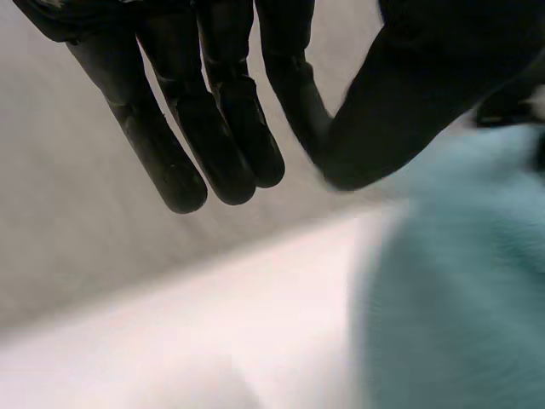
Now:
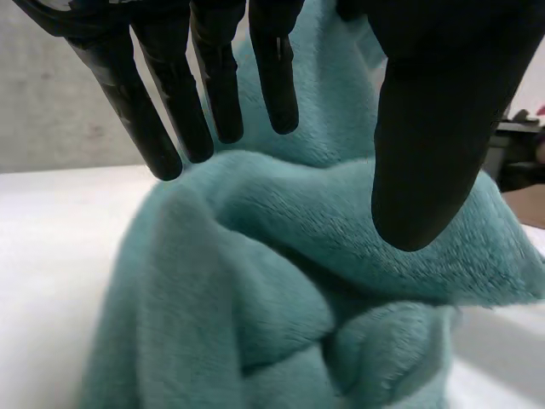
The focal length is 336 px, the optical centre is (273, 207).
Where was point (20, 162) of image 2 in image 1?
[215, 247]
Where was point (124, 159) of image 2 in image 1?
[287, 224]
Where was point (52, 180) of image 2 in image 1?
[244, 258]
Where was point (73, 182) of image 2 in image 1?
[261, 257]
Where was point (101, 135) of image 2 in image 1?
[267, 209]
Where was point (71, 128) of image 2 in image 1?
[244, 209]
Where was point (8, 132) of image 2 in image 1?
[205, 225]
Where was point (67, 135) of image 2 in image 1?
[243, 216]
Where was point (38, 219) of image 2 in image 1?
[263, 302]
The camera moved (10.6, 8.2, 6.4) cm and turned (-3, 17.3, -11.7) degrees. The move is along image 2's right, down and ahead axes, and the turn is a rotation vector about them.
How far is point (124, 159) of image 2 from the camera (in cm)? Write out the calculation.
Match in image 1: (287, 224)
Lens distortion: small
Corrected for the turn = (287, 224) rotated by (3, -17.3, 11.7) degrees = (182, 199)
Shift in x = 182 − 124 = 58 px
Pixels from centre = 182 − 273 = -91 px
Depth = (focal length × move right − pixels from centre × move ahead) ÷ shift = (336 × 10.6 − (-91) × 6.4) ÷ 58 = (3561.6 − (-582.4)) ÷ 58 = 4144 ÷ 58 = 71.4 cm
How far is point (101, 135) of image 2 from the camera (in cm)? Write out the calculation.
Match in image 1: (267, 209)
Lens distortion: small
Corrected for the turn = (267, 209) rotated by (3, -17.3, 11.7) degrees = (164, 179)
Shift in x = 164 − 101 = 63 px
Pixels from centre = 164 − 273 = -109 px
Depth = (focal length × move right − pixels from centre × move ahead) ÷ shift = (336 × 10.6 − (-109) × 6.4) ÷ 63 = (3561.6 − (-697.6)) ÷ 63 = 4259.2 ÷ 63 = 67.6 cm
